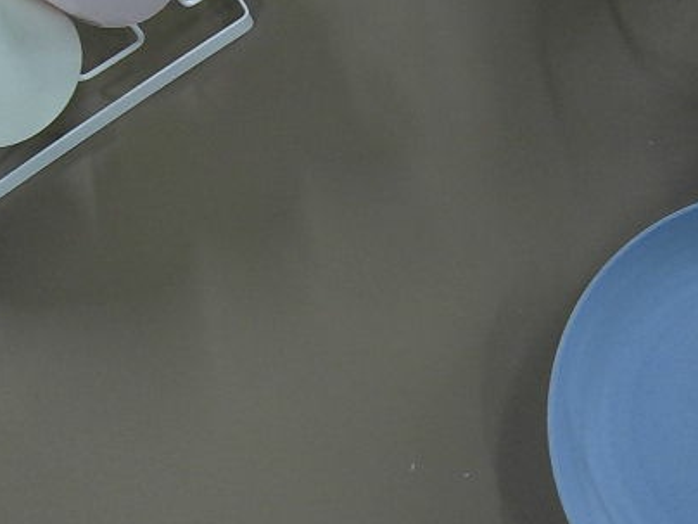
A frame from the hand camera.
Give me the depth of the cup rack located at <88, 130>. In centimeters, please. Use a full sentence. (Use "not visible" if it's out of view.)
By my estimate, the cup rack located at <88, 130> is 43.6cm from the camera.
How far does pixel <484, 68> lie from the point of view of this shot? In centimeters, please. Tell me briefly.
From the viewpoint of this photo, pixel <484, 68> is 42.8cm away.
Is pixel <607, 514> less than 60cm away from where the picture was taken?
yes
